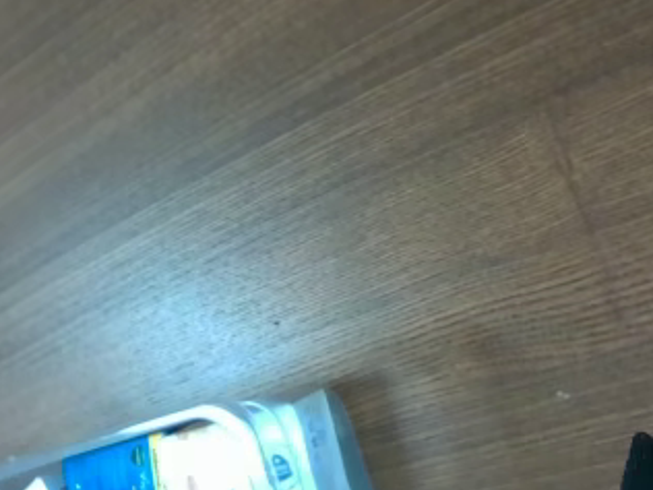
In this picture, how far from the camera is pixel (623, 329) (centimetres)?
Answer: 27.5 centimetres
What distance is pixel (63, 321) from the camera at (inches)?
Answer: 16.3 inches
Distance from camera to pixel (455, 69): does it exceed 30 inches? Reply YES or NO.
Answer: NO
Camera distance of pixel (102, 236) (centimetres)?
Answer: 39.9 centimetres
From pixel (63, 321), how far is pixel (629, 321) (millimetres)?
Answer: 319 millimetres
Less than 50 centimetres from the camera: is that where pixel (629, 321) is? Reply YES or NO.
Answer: YES
